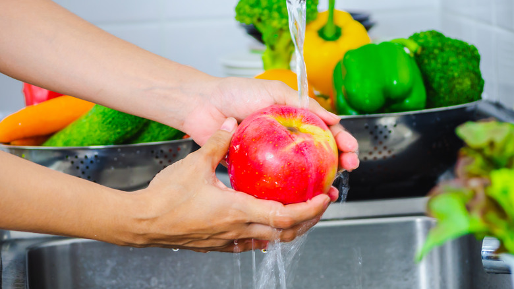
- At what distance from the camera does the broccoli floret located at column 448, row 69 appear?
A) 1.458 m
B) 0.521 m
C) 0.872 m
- C) 0.872 m
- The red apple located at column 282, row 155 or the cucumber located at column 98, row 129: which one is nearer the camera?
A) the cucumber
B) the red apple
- B) the red apple
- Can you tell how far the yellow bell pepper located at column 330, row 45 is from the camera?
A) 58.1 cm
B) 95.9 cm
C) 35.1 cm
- B) 95.9 cm
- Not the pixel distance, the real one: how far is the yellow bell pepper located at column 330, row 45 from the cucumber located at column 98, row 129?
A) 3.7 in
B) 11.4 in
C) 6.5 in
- B) 11.4 in
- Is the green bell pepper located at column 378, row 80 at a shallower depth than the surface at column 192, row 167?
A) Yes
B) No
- B) No
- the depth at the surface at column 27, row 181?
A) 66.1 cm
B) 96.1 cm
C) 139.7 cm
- A) 66.1 cm
